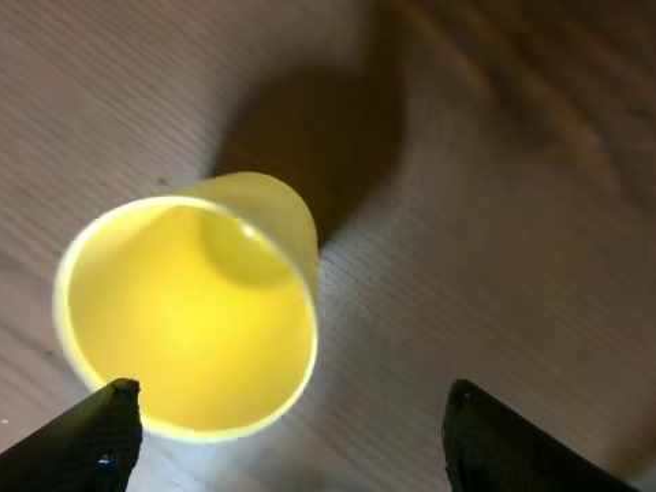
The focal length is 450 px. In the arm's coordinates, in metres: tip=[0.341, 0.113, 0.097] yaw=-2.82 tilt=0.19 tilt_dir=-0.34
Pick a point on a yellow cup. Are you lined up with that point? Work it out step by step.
Yellow cup: pixel (185, 321)
Spot straight below the gripper: (323, 243)
Error right in the image ≈ -0.049 m
Error up in the image ≈ -0.020 m
Image right, in the arm's axes = (cos(yaw), sin(yaw)) = (cos(-2.82), sin(-2.82)) = (-0.949, -0.316)
Image up, in the arm's axes = (-sin(yaw), cos(yaw)) = (0.316, -0.949)
Move = error right × image right + error up × image up = -0.049 × (-0.949, -0.316) + (-0.020) × (0.316, -0.949) = (0.040, 0.034) m
New position = tip + move = (0.341, 0.113) + (0.040, 0.034) = (0.381, 0.147) m
Distance to move = √(0.040² + 0.034²) = 0.052 m
Lined up (within 0.02 m)? 0.052 ≥ 0.02, so no
